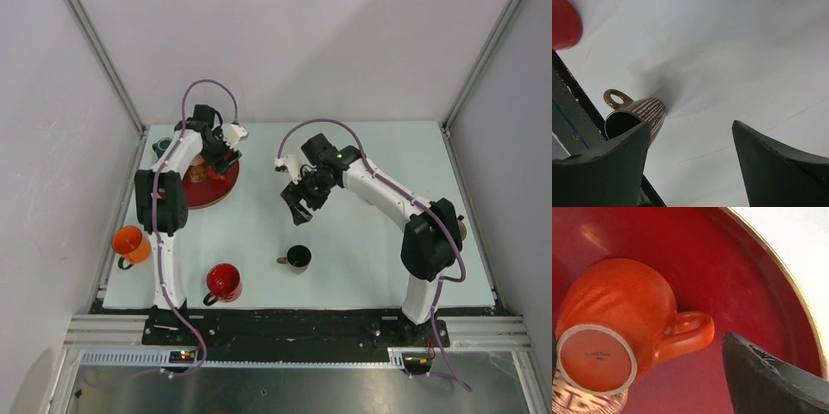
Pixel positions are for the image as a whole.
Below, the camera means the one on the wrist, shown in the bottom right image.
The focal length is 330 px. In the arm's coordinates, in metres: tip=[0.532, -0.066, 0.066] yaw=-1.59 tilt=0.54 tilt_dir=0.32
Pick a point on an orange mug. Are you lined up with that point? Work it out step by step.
Orange mug: pixel (620, 311)
Going straight down, the gripper lands at: (639, 340)
Offset right in the picture ≈ -0.009 m
Offset up in the picture ≈ 0.013 m
Picture right, in the arm's axes = (cos(yaw), sin(yaw)) = (cos(-1.59), sin(-1.59)) = (-0.019, -1.000)
Picture up, in the arm's axes = (-sin(yaw), cos(yaw)) = (1.000, -0.019)
Move = offset right × picture right + offset up × picture up = -0.009 × (-0.019, -1.000) + 0.013 × (1.000, -0.019) = (0.013, 0.009) m
Goal = tip + move = (0.532, -0.066) + (0.013, 0.009) = (0.545, -0.057) m
Length of the move = √(0.013² + 0.009²) = 0.016 m
Lined up (within 0.02 m)? 0.016 < 0.02, so yes
